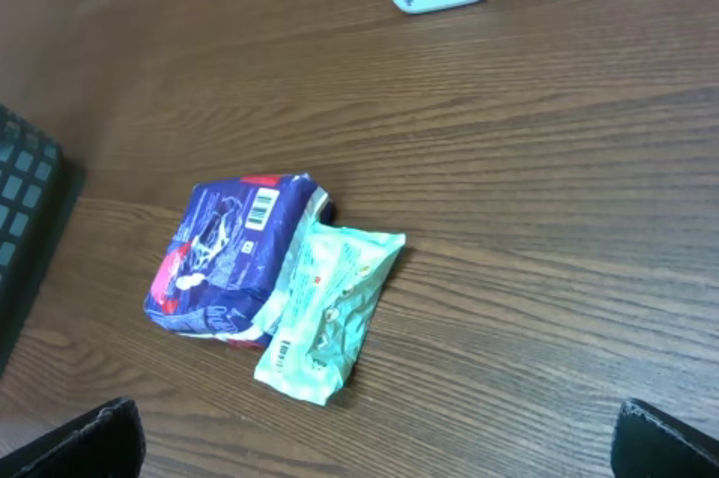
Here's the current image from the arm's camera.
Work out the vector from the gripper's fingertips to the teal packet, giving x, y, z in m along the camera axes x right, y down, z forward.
[-0.019, -0.029, 0.243]

